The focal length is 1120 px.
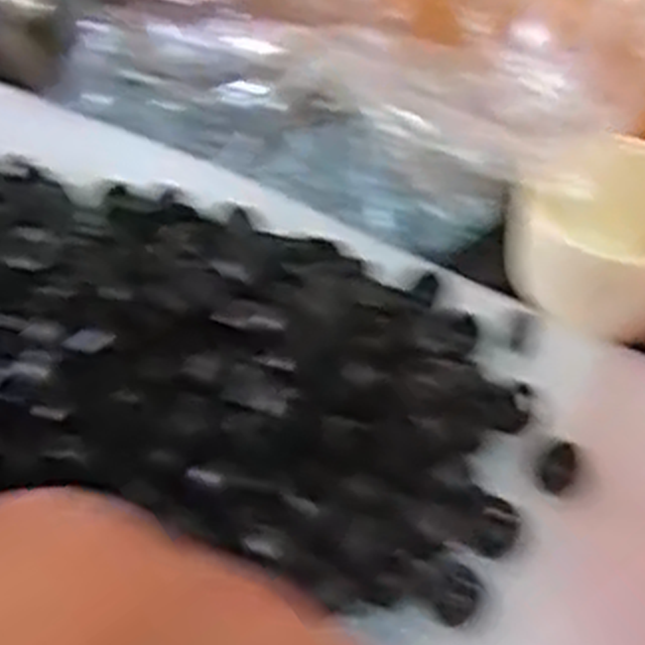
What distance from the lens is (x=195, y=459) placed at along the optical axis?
31.6cm

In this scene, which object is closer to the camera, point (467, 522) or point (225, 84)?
point (467, 522)

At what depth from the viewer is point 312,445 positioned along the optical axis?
320mm

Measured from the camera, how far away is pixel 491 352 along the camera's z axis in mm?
373

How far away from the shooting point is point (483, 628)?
311mm

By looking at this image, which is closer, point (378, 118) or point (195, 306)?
point (195, 306)

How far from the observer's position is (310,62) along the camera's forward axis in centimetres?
39.8

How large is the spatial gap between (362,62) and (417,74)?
0.020 m

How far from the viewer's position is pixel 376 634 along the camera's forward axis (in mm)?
301

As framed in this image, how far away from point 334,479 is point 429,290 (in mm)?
93

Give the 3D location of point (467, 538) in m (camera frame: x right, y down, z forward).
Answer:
(0.042, 0.063, 0.323)

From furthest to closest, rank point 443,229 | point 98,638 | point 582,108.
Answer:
1. point 443,229
2. point 582,108
3. point 98,638

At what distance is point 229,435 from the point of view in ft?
1.040

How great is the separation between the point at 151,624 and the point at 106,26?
31.8 cm

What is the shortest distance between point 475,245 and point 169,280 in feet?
0.423

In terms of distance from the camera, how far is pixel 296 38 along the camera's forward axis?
396mm

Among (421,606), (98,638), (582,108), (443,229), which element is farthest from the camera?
(443,229)

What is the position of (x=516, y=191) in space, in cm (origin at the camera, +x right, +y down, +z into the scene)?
(6.7, -4.5, 38.3)

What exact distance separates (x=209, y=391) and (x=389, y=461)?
5.6 centimetres

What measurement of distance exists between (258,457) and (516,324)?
114mm

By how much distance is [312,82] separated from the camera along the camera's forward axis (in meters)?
0.400

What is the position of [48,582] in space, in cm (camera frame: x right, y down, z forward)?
(-3.8, 3.6, 15.8)

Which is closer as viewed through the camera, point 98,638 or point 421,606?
point 98,638
